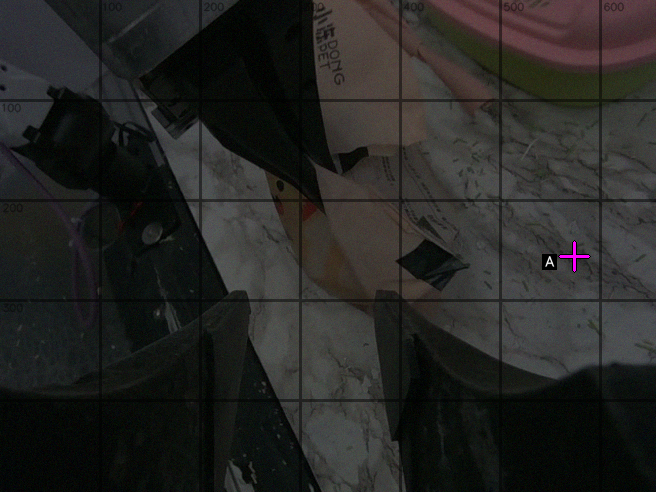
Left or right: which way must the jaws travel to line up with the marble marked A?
Right
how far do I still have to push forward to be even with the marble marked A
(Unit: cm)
Approximately 10 centimetres
